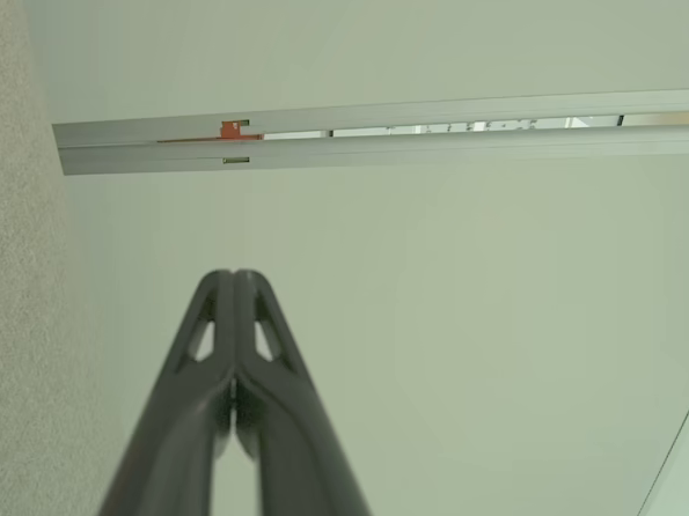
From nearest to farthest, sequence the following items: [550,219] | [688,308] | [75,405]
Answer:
1. [75,405]
2. [550,219]
3. [688,308]

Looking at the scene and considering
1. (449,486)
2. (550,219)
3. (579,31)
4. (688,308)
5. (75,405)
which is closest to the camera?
(75,405)

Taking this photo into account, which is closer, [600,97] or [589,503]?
[600,97]

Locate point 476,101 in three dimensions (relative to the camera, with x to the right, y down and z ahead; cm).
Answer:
(15.3, -18.7, 71.2)

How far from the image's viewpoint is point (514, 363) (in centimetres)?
93.7

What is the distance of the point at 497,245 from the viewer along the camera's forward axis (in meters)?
0.82

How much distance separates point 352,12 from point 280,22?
8.2 cm

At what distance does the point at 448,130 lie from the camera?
29.03 inches

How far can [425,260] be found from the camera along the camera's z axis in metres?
0.83

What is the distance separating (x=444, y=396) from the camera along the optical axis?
964 mm

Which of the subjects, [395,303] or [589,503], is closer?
[395,303]

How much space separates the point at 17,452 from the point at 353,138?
0.55m

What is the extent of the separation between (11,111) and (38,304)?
0.12 m

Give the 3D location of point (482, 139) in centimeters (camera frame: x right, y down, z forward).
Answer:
(16.6, -14.8, 74.4)

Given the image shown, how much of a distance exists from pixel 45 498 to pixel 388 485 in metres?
0.83

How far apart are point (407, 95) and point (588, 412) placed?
0.62 meters

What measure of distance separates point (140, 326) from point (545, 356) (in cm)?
61.9

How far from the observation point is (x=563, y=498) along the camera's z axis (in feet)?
3.67

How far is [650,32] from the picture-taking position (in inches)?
27.33

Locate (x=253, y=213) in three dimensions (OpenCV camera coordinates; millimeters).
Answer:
(-123, -63, 767)

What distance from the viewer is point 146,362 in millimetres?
864

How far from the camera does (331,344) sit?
88.6 centimetres

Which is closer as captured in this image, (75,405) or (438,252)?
(75,405)
